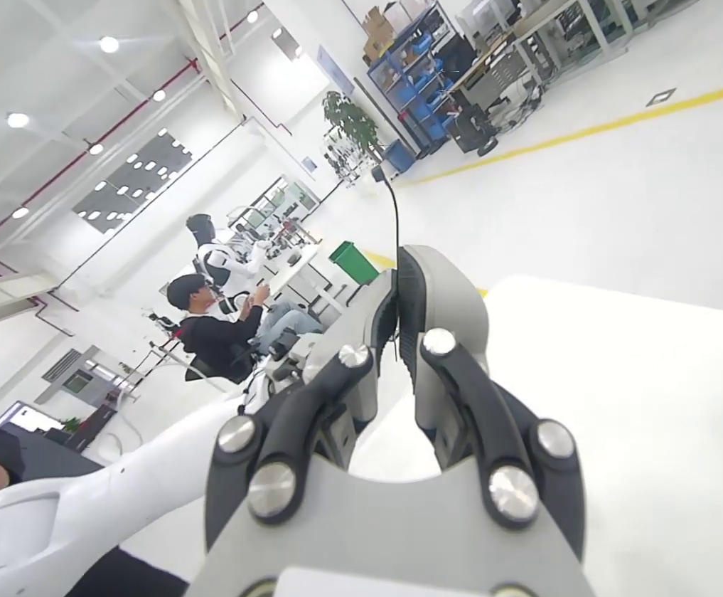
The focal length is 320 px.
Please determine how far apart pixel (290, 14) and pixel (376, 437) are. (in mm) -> Approx. 5751 mm.
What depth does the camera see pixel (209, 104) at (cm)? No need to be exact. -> Approx. 589 cm.
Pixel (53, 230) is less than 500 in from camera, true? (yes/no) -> Yes.
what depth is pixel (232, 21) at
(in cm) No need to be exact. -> Approx. 541 cm.
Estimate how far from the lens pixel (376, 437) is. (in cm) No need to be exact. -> Approx. 58 cm.
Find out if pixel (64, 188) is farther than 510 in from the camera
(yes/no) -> No.
